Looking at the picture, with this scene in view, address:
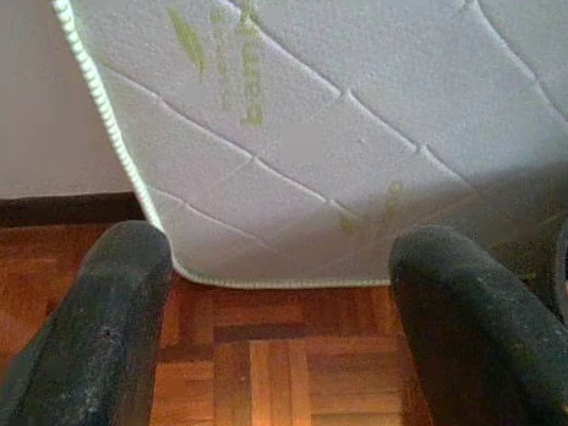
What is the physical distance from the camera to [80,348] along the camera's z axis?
0.195 ft

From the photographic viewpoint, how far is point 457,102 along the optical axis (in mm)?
427

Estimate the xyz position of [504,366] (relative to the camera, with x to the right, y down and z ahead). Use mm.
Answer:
(28, 20, 66)

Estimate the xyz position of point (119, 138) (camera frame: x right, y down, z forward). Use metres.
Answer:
(-0.148, -0.066, 0.437)

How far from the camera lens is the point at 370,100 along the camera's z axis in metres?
0.419

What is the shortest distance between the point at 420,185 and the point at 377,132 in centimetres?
10.0

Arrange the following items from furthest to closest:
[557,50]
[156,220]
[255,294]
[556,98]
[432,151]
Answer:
[255,294]
[156,220]
[432,151]
[556,98]
[557,50]

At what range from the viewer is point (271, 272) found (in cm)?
67.9

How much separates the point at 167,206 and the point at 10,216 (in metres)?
0.396

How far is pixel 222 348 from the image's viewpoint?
2.226 ft

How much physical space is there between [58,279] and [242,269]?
0.301 metres

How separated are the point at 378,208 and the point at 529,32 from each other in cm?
23.6

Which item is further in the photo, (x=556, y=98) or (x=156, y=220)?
(x=156, y=220)

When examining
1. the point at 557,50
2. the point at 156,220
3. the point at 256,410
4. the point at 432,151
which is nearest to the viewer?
the point at 557,50

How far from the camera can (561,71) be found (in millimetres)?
406

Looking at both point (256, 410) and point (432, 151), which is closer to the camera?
point (432, 151)

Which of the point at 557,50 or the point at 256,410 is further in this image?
the point at 256,410

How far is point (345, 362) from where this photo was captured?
0.671 meters

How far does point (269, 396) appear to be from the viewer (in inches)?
25.43

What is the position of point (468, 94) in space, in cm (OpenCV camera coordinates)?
(15.1, -9.7, 42.1)

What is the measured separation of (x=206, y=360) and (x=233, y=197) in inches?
10.54

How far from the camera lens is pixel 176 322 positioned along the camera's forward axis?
2.287 ft

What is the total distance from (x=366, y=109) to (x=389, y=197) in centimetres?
13.9
